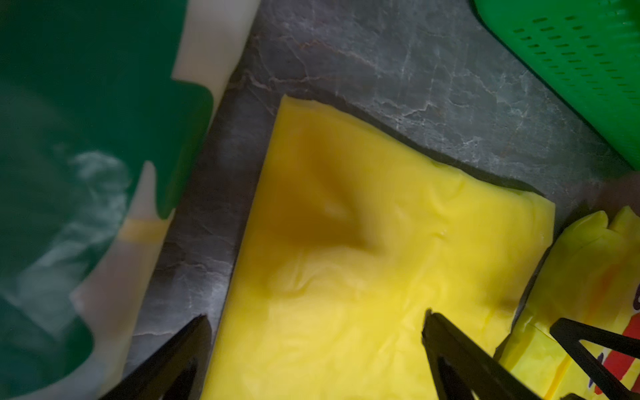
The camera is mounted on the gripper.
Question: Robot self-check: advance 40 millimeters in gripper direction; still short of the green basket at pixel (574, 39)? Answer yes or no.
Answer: Yes.

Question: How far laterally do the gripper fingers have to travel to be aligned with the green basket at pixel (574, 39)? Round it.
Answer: 13 centimeters to the right.

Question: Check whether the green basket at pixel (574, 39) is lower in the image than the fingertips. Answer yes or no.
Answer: No.

